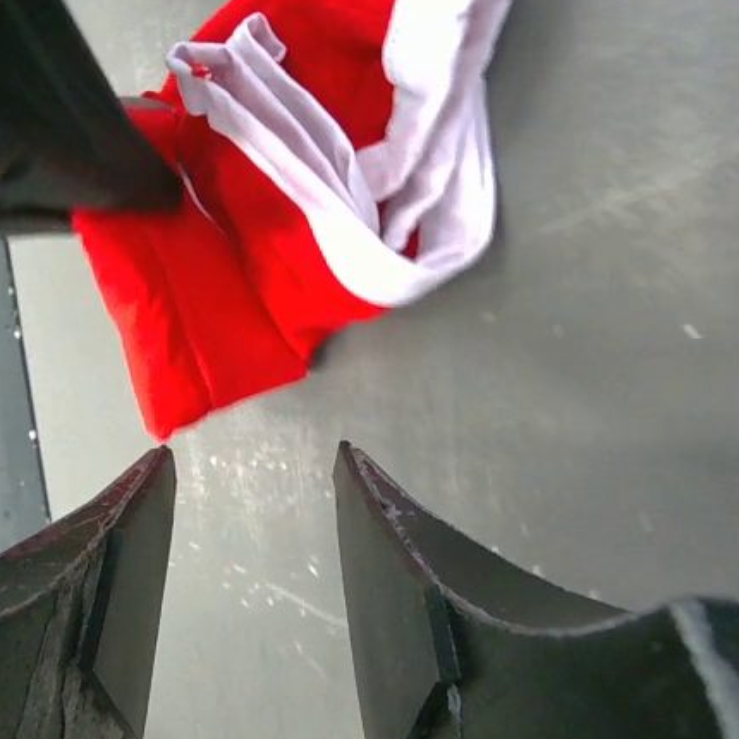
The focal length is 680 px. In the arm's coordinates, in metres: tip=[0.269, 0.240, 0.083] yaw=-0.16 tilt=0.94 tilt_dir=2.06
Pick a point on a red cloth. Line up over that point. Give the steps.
Red cloth: pixel (224, 293)
Going straight down, the gripper lands at: (405, 408)
Error right in the image ≈ -0.048 m
Error up in the image ≈ 0.034 m
Image right, in the arm's axes = (cos(yaw), sin(yaw)) = (cos(-0.16), sin(-0.16)) = (0.987, -0.159)
Image up, in the arm's axes = (-sin(yaw), cos(yaw)) = (0.159, 0.987)
Move = error right × image right + error up × image up = -0.048 × (0.987, -0.159) + 0.034 × (0.159, 0.987) = (-0.042, 0.041) m
Goal = tip + move = (0.269, 0.240) + (-0.042, 0.041) = (0.227, 0.281) m
Distance to move = √((-0.042)² + 0.041²) = 0.059 m
Lined up already (within 0.02 m)? 0.059 ≥ 0.02, so no
